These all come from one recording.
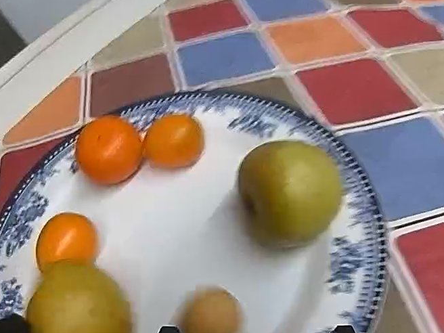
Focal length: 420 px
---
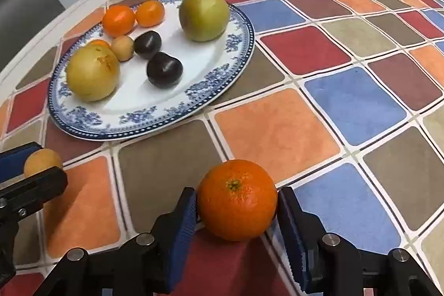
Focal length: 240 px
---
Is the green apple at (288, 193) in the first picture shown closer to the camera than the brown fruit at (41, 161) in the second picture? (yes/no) no
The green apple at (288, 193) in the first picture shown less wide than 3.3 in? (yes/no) yes
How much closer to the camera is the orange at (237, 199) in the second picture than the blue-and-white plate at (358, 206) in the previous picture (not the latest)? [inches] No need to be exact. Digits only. 4
